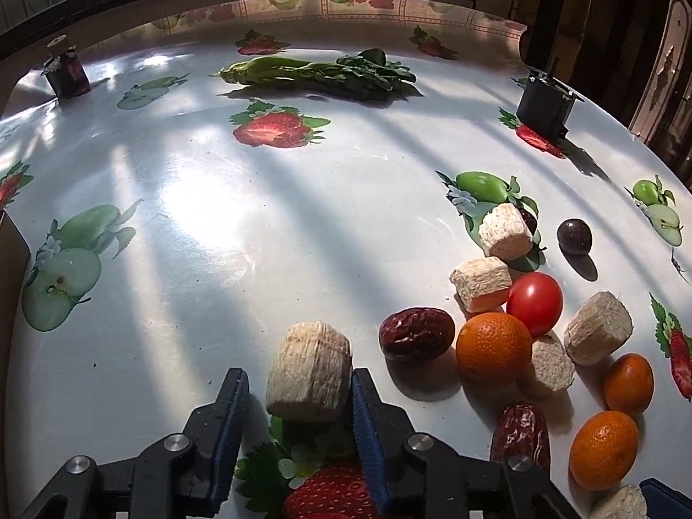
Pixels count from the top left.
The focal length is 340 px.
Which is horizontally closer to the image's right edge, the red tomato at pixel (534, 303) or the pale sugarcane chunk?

The red tomato

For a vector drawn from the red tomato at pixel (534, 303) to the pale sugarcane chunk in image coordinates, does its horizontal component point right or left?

Left

